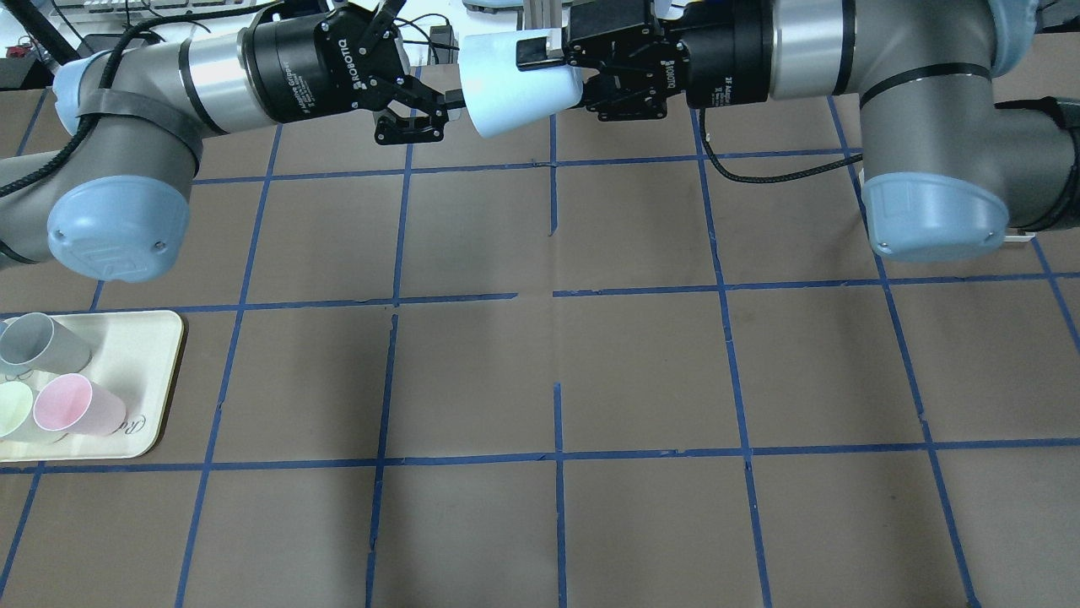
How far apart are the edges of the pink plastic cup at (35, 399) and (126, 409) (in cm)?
10.2
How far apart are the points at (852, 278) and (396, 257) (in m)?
0.692
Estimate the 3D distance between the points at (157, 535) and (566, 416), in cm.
55.8
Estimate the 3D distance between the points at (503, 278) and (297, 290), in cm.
32.0
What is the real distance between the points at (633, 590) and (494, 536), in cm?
18.3
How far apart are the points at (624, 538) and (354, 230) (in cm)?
61.8
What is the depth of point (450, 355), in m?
0.858
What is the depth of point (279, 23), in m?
0.446
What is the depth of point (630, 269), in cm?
89.9
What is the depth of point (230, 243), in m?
0.953
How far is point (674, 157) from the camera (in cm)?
98.0
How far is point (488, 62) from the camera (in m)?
0.450
